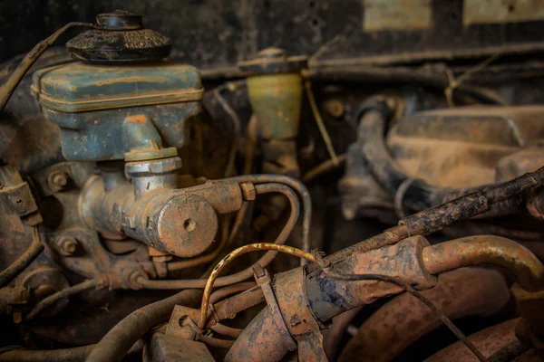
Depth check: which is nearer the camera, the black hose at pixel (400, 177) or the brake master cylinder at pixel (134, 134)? the brake master cylinder
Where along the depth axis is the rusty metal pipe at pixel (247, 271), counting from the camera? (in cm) 62.9 centimeters
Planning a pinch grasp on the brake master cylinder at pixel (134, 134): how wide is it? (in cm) 10.5 centimeters
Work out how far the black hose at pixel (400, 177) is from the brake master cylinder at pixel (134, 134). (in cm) 31.3 centimeters
